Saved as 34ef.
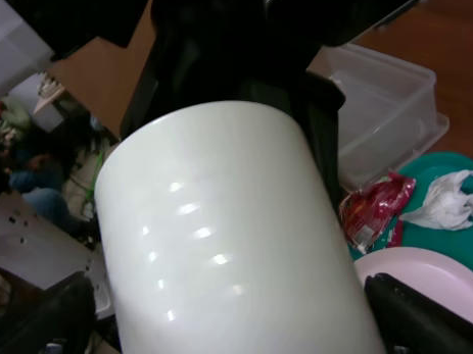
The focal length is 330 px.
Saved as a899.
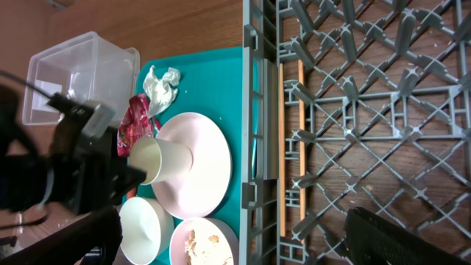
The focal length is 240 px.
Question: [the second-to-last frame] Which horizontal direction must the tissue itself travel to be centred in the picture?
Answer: left

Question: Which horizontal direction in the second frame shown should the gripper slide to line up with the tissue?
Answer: left

